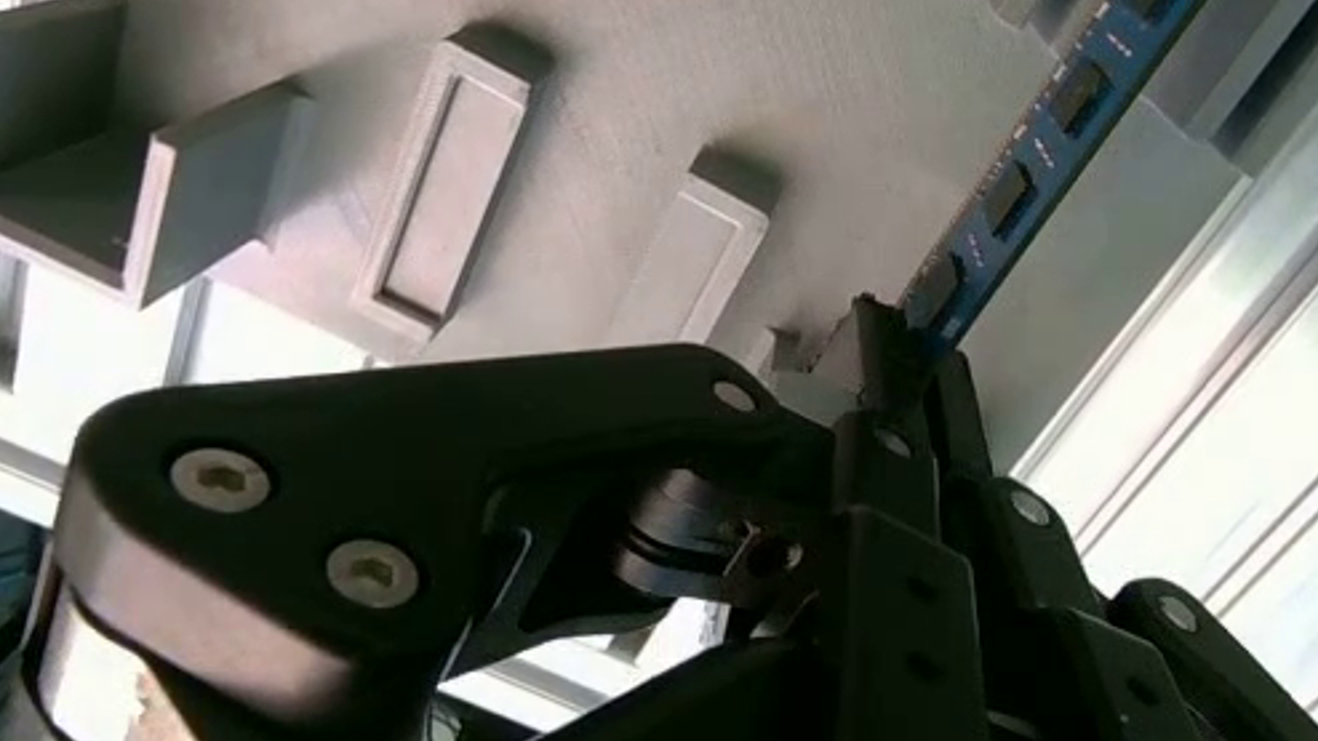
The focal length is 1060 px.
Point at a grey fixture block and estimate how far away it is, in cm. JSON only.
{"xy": [481, 78], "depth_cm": 18.2}
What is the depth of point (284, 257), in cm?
21.4
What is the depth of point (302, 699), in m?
0.071
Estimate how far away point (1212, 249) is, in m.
0.207
